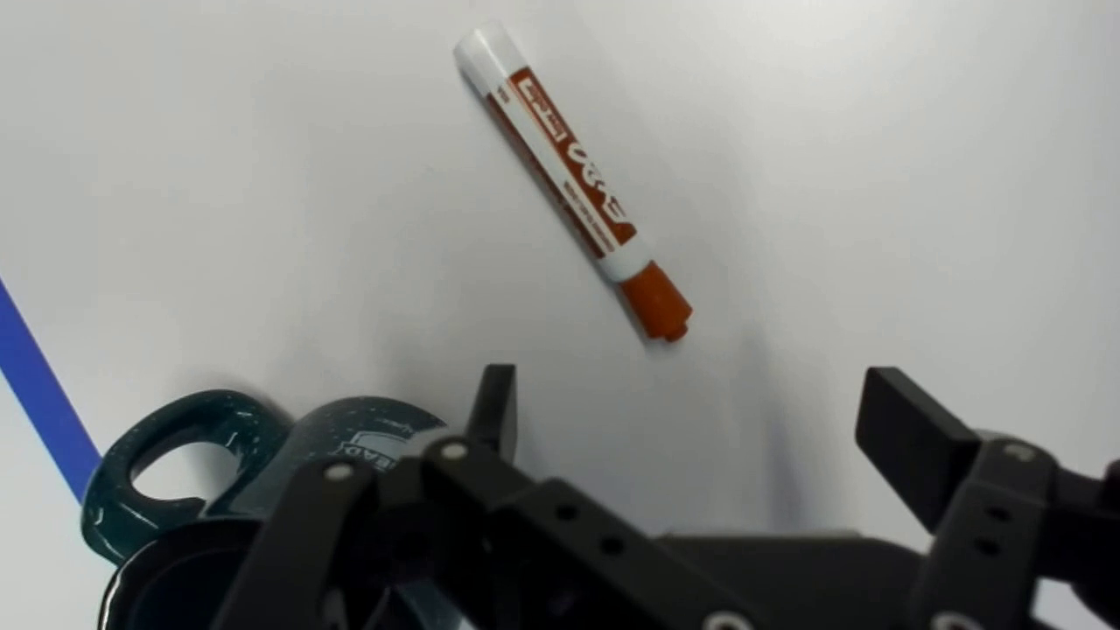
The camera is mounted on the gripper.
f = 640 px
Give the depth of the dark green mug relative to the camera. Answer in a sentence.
The depth of the dark green mug is 23.9 cm.

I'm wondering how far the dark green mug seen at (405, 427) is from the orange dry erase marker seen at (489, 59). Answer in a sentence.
distance from the orange dry erase marker seen at (489, 59) to the dark green mug seen at (405, 427) is roughly 13.4 cm

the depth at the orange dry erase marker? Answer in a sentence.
From where the picture was taken, the orange dry erase marker is about 21.3 cm away.

